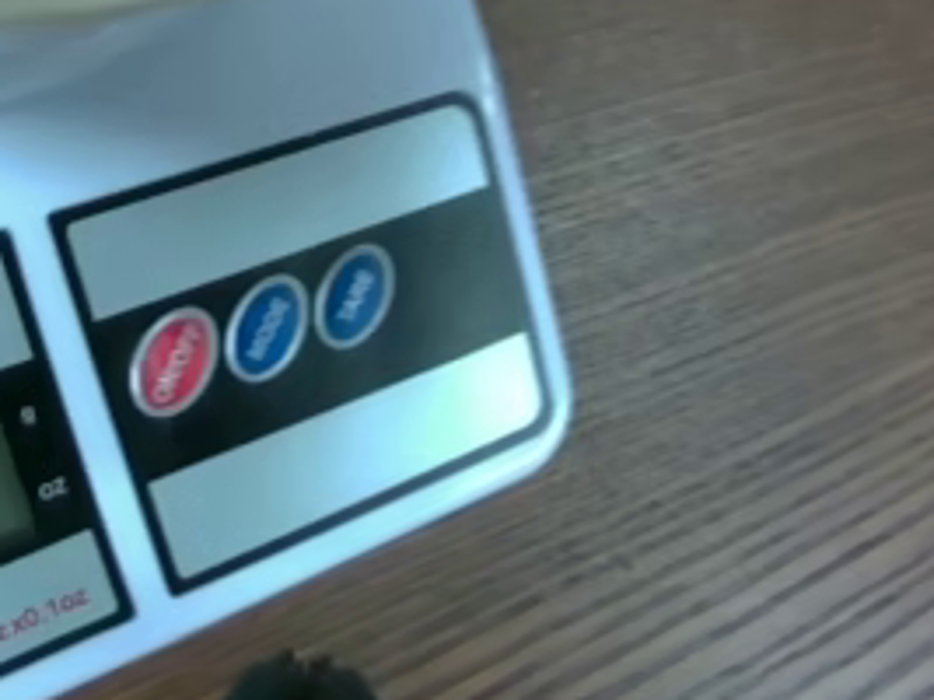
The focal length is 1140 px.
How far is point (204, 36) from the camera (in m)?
0.155
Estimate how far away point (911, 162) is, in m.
0.237
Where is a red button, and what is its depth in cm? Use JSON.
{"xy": [180, 351], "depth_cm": 15.6}
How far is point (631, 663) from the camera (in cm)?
20.4
